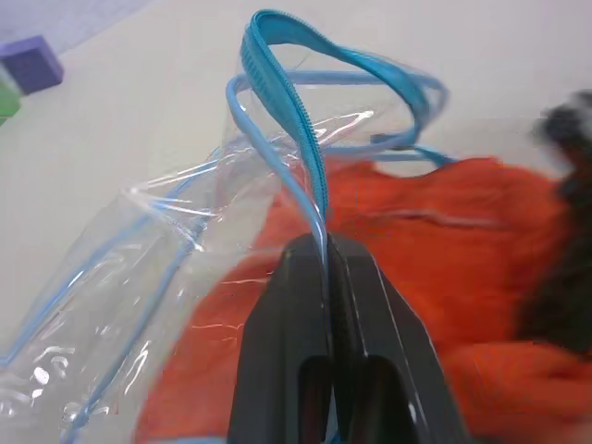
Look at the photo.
- Tell me whether point x=381, y=285 is closer to the camera than point x=483, y=231.
A) Yes
B) No
- A) Yes
- what is distance of point x=50, y=93 to the camera
A) 771 mm
B) 463 mm
- B) 463 mm
- What's the distance from my viewpoint to point x=300, y=293?
A) 67 mm
B) 31 mm
C) 6 mm
D) 14 mm
- A) 67 mm
- Quick one: depth of point x=485, y=209?
A) 170 mm
B) 99 mm
- A) 170 mm
- How far does point x=62, y=31 lie from the point of view of this shot?
A) 484 mm
B) 899 mm
- A) 484 mm
- Point x=300, y=293 to point x=50, y=93, how far?
A) 245 mm
B) 538 mm
- B) 538 mm
